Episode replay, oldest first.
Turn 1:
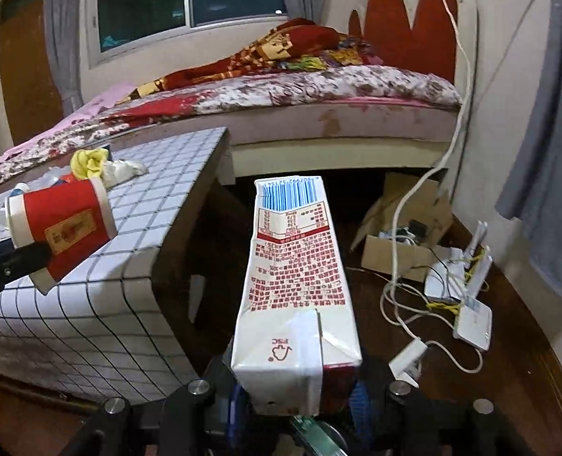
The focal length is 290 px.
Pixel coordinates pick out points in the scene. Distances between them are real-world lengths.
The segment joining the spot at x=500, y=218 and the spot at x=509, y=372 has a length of 44.7cm.
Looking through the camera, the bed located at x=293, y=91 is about 71.2cm away.
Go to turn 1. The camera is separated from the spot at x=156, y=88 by 135.6cm.
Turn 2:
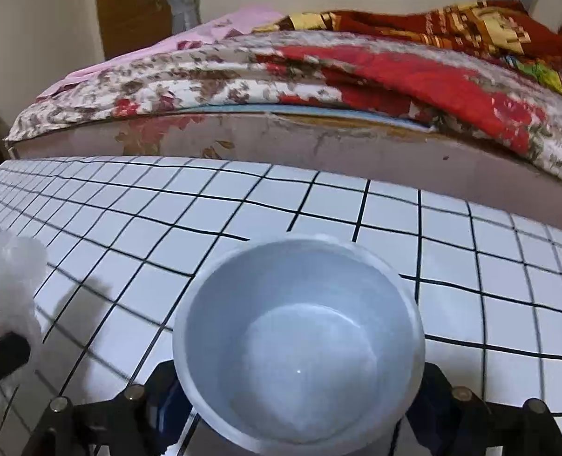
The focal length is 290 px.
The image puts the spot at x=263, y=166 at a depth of 27.1cm.
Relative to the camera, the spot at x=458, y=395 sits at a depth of 6.4cm.
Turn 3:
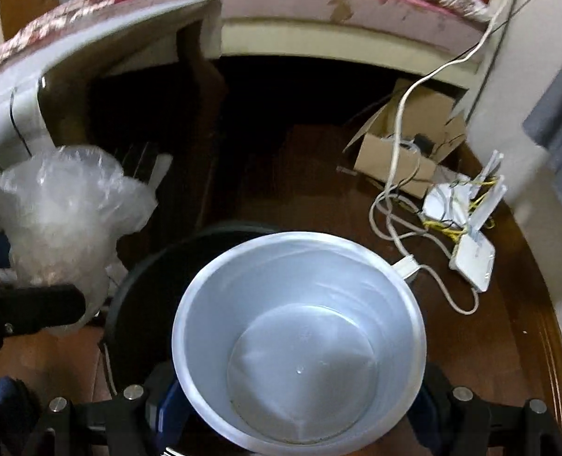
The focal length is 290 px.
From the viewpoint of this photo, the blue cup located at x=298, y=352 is 11.5cm away.
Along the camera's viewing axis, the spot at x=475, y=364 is 41.3cm out.
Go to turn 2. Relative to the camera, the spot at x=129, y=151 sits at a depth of 39.0cm.
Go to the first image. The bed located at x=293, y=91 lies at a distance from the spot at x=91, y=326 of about 70.4cm.
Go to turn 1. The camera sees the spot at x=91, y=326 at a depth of 24.8cm.
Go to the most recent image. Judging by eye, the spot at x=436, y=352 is 43.6cm from the camera.
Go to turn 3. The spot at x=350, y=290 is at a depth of 11.6cm.
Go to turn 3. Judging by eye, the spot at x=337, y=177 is 72.8cm from the camera.
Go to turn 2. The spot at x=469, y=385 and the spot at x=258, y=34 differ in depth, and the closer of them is the spot at x=469, y=385.
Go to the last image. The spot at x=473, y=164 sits 74.1cm from the camera.
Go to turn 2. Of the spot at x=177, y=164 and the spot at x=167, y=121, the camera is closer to the spot at x=177, y=164.
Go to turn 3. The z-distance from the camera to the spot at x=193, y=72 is 55.6cm.
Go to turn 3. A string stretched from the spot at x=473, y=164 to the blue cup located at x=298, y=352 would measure 90.2cm.
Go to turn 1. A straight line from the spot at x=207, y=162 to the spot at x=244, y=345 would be 42.3cm long.
